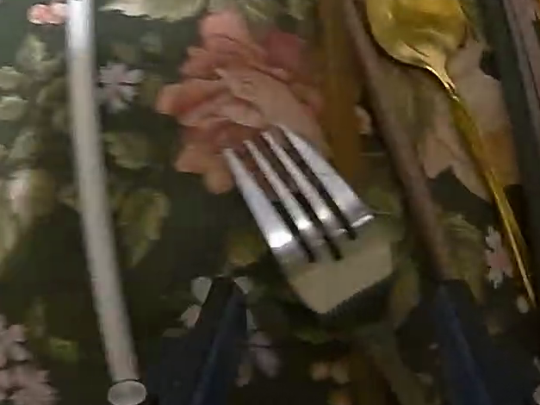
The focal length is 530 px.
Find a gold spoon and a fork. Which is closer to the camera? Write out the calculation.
Gold spoon: at (418, 20), depth ≈ 15.6 cm
Fork: at (332, 246), depth ≈ 12.5 cm
Depths: 12.5 < 15.6
Closer: fork
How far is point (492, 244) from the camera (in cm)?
15.0
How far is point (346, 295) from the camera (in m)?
0.127
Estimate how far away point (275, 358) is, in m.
0.126
